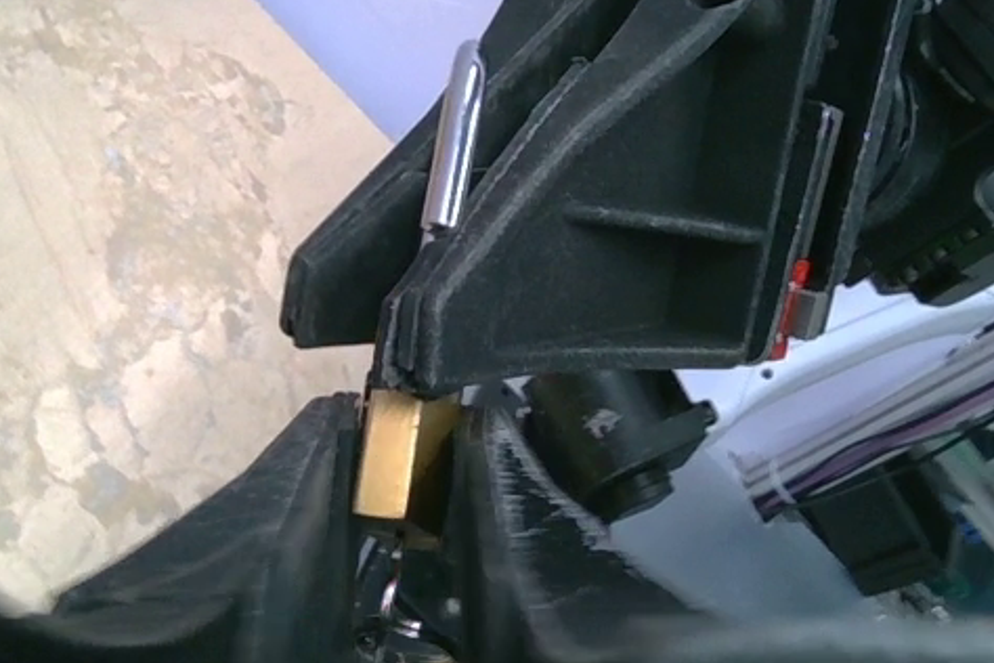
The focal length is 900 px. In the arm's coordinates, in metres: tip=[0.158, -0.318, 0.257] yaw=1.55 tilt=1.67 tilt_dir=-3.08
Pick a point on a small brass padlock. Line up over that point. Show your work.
Small brass padlock: at (401, 466)
Going straight down, the gripper lands at: (410, 422)
Gap right in the image ~ -0.012 m
Gap up in the image ~ -0.023 m
Image right, in the arm's axes = (cos(yaw), sin(yaw)) = (cos(1.55), sin(1.55)) = (0.021, 1.000)
Image up, in the arm's axes = (-sin(yaw), cos(yaw)) = (-1.000, 0.021)
Move = gap right * image right + gap up * image up = -0.012 * (0.021, 1.000) + (-0.023) * (-1.000, 0.021) = (0.023, -0.012) m
Target = tip + move = (0.158, -0.318) + (0.023, -0.012) = (0.181, -0.330) m
Distance to move = sqrt(0.023**2 + (-0.012)**2) = 0.026 m
Lined up already (within 0.02 m)? 0.026 >= 0.02, so no
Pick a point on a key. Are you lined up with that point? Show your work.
Key: at (418, 628)
Going straight down, the gripper lands at: (410, 422)
Gap right in the image ~ 0.004 m
Gap up in the image ~ -0.034 m
Image right, in the arm's axes = (cos(yaw), sin(yaw)) = (cos(1.55), sin(1.55)) = (0.021, 1.000)
Image up, in the arm's axes = (-sin(yaw), cos(yaw)) = (-1.000, 0.021)
Move = gap right * image right + gap up * image up = 0.004 * (0.021, 1.000) + (-0.034) * (-1.000, 0.021) = (0.034, 0.003) m
Target = tip + move = (0.158, -0.318) + (0.034, 0.003) = (0.192, -0.315) m
Distance to move = sqrt(0.034**2 + 0.003**2) = 0.034 m
Lined up (within 0.02 m)? 0.034 >= 0.02, so no
